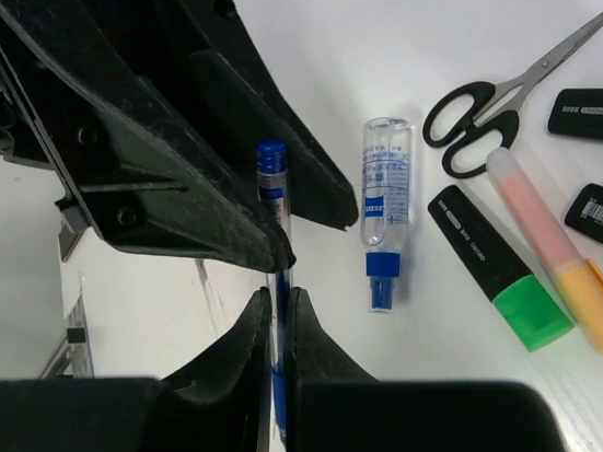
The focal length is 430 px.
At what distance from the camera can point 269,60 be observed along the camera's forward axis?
0.444m

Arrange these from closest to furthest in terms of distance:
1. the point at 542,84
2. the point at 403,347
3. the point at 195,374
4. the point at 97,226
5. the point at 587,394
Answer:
the point at 195,374 → the point at 97,226 → the point at 587,394 → the point at 542,84 → the point at 403,347

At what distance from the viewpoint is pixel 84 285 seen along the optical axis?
2.709 ft

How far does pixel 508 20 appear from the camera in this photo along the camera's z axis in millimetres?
264

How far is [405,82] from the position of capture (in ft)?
1.034

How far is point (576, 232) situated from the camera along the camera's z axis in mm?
221

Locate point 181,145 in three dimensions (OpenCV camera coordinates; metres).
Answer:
(-0.032, -0.022, 0.116)

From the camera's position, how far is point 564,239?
213 mm

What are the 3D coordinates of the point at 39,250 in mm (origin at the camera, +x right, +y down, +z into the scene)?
(-562, 52, 916)

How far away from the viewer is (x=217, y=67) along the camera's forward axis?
137 mm

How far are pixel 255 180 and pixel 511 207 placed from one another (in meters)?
0.157

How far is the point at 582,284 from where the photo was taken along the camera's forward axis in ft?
0.662

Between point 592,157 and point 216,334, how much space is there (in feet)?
1.217

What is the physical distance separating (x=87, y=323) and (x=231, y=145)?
30.40 inches

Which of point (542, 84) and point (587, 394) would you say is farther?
point (542, 84)

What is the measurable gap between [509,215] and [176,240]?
7.57 inches

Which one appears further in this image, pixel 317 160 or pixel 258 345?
pixel 317 160

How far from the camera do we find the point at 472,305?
0.851ft

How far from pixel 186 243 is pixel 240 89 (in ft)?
0.171

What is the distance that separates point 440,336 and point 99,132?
0.741ft

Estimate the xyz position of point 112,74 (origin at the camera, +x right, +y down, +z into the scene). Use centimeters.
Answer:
(-5.2, -4.1, 11.8)

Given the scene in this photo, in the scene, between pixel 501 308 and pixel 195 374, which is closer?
pixel 195 374

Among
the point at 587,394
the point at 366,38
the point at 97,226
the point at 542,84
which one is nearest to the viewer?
the point at 97,226
